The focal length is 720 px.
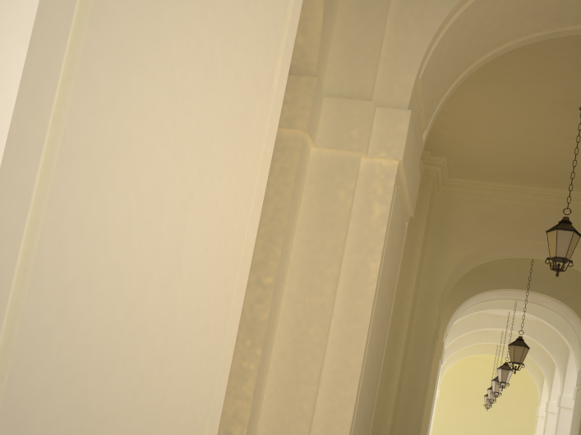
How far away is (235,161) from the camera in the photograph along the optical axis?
2.38 meters

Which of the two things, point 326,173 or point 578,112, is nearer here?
point 326,173

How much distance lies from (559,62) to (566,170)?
3.64m

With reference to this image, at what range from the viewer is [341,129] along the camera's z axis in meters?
5.99

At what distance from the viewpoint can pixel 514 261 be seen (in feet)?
60.1

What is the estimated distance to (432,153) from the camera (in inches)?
531

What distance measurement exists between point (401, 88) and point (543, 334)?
882 inches

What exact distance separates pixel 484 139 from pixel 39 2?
1180cm

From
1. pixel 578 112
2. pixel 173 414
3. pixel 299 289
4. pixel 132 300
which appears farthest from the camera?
pixel 578 112

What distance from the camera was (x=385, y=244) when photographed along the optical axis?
19.4 ft

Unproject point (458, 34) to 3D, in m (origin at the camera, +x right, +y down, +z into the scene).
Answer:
(1.49, -1.58, 6.69)

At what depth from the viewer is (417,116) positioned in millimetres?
6657

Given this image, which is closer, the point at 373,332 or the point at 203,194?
the point at 203,194

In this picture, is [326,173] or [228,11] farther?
[326,173]

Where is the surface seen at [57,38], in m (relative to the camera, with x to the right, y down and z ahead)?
(-0.43, -0.32, 1.43)

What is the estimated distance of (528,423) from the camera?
122 ft

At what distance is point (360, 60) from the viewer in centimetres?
618

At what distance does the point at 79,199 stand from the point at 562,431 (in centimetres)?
2666

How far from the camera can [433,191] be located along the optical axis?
1412cm

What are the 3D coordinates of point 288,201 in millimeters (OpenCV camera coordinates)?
(-17, -114, 5620)

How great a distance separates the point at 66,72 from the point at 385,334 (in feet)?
18.1

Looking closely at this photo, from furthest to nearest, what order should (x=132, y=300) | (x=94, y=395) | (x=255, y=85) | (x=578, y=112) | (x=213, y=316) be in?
(x=578, y=112)
(x=255, y=85)
(x=213, y=316)
(x=132, y=300)
(x=94, y=395)

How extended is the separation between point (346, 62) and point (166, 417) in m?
4.62
